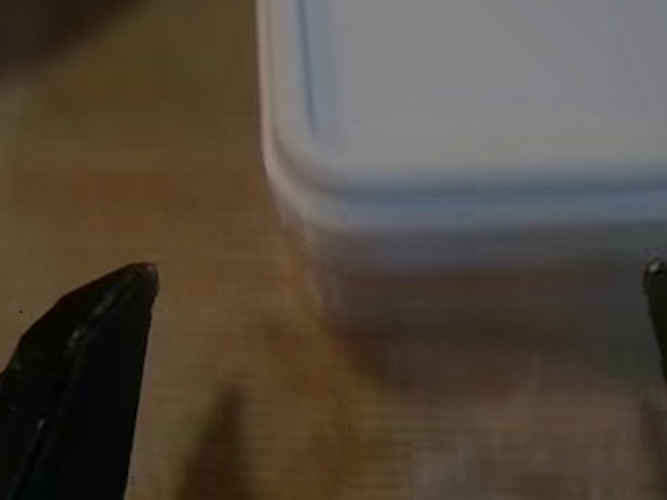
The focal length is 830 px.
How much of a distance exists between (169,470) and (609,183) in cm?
7.9

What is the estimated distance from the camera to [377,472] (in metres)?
0.127

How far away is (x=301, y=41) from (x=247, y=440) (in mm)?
65

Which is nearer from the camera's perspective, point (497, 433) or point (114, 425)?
point (114, 425)

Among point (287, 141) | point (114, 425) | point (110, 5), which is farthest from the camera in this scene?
point (110, 5)

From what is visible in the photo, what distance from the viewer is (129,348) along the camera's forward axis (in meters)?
0.100

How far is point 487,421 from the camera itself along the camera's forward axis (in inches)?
5.16

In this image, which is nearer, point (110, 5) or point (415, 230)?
point (415, 230)

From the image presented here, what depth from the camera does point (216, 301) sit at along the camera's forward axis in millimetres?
142

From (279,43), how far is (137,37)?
54 mm

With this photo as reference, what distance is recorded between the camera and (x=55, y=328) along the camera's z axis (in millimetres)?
87

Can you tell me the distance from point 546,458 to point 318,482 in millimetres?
36

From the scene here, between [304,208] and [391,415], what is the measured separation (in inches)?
1.41

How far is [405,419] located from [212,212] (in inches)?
2.03

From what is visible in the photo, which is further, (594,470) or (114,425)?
(594,470)

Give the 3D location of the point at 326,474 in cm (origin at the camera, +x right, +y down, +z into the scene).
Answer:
(-0.1, 3.4, 12.7)

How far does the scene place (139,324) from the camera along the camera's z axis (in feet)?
0.343

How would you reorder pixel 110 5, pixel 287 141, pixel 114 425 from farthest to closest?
pixel 110 5, pixel 287 141, pixel 114 425

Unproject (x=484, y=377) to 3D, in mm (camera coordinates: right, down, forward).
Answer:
(25, 21, 135)

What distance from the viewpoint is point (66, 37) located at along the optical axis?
0.177 metres

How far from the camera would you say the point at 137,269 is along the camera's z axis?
0.348 ft

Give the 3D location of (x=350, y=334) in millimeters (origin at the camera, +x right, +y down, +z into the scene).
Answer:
(3, 14, 138)

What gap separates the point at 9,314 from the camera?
0.141m
